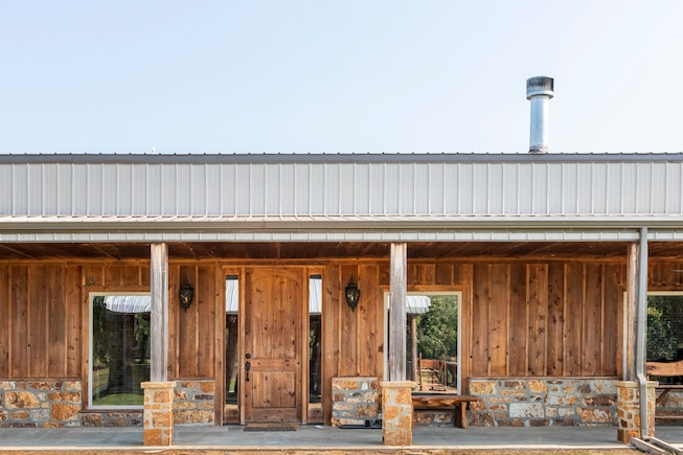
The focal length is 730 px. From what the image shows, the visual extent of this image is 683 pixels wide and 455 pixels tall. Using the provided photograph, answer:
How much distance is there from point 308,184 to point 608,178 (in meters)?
3.64

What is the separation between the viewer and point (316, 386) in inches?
406

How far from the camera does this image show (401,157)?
897 centimetres

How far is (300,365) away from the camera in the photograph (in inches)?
402

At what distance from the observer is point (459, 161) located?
905cm

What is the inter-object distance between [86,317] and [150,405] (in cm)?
243

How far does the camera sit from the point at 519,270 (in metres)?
10.6

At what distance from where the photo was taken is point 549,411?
410 inches

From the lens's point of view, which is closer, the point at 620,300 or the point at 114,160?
the point at 114,160

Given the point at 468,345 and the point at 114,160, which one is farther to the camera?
the point at 468,345

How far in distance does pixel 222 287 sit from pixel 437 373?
334cm

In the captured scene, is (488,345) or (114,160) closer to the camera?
(114,160)

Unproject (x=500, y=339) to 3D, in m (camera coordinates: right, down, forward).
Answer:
(2.25, 1.61, 10.50)

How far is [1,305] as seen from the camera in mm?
9942

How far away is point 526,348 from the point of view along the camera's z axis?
10533 mm

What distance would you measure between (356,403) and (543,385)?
8.80 feet

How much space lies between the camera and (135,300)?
10.2m

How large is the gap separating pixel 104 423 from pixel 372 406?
12.4 feet

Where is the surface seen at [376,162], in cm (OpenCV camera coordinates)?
(40, -78, 893)

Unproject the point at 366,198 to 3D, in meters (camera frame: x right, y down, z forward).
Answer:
(0.29, -0.34, 8.87)

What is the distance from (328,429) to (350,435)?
0.60 meters
